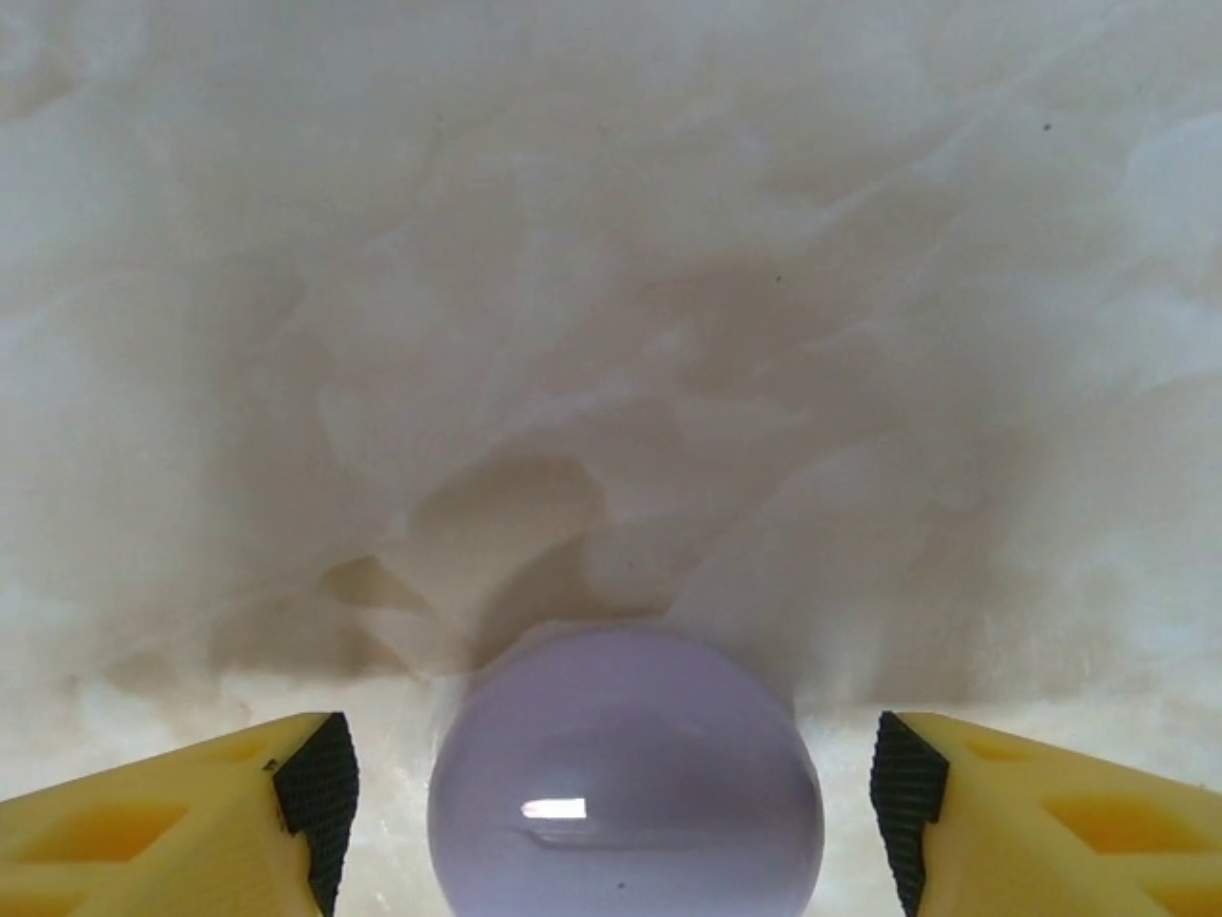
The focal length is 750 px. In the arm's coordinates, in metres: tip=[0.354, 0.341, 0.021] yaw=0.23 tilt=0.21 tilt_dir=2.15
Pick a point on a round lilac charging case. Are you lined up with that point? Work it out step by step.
Round lilac charging case: at (621, 774)
Going straight down, the gripper lands at: (616, 750)
Offset right in the image ≈ 0.001 m
Offset up in the image ≈ 0.010 m, ignoring height (the point only appears below the landing spot because of the viewpoint)
Image right, in the arm's axes = (cos(yaw), sin(yaw)) = (cos(0.23), sin(0.23)) = (0.974, 0.228)
Image up, in the arm's axes = (-sin(yaw), cos(yaw)) = (-0.228, 0.974)
Move = offset right * image right + offset up * image up = 0.001 * (0.974, 0.228) + 0.010 * (-0.228, 0.974) = (-0.001, 0.010) m
New position = tip + move = (0.354, 0.341) + (-0.001, 0.010) = (0.353, 0.351) m
Length of the move = sqrt((-0.001)^2 + 0.010^2) = 0.010 m
Lined up (within 0.02 m)? 0.010 < 0.02, so yes
